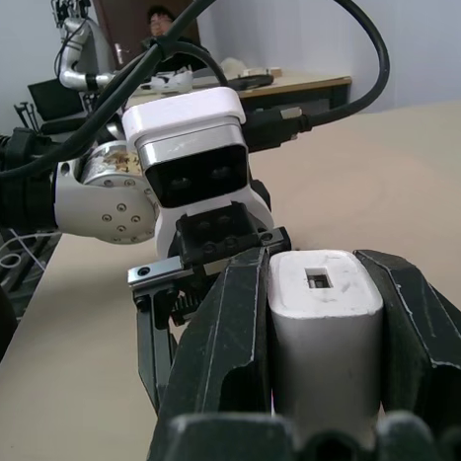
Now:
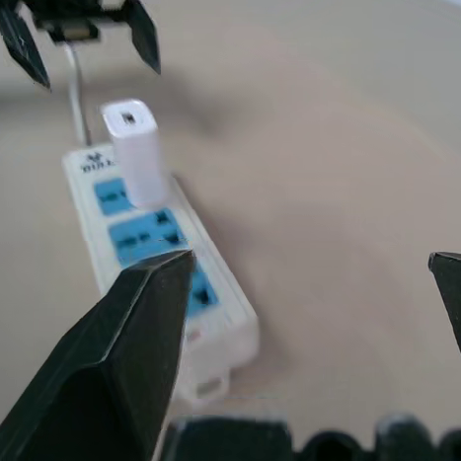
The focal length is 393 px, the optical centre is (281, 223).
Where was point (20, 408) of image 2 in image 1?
on the gripper
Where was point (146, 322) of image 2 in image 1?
on the gripper
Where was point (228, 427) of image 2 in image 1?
on the gripper
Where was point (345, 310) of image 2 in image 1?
out of view
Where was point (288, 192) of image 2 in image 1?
out of view
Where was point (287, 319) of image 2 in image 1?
out of view
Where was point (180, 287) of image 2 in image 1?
on the gripper
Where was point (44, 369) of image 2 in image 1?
on the gripper
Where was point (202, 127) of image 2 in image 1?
hidden
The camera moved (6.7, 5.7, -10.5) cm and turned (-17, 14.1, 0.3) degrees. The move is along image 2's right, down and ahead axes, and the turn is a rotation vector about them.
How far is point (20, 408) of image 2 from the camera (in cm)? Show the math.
Match in image 1: it moves with the camera, so can't triangulate
Estimated depth ≈ 5.4 cm
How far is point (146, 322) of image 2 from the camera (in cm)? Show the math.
Match in image 1: it moves with the camera, so can't triangulate
Estimated depth ≈ 7.0 cm
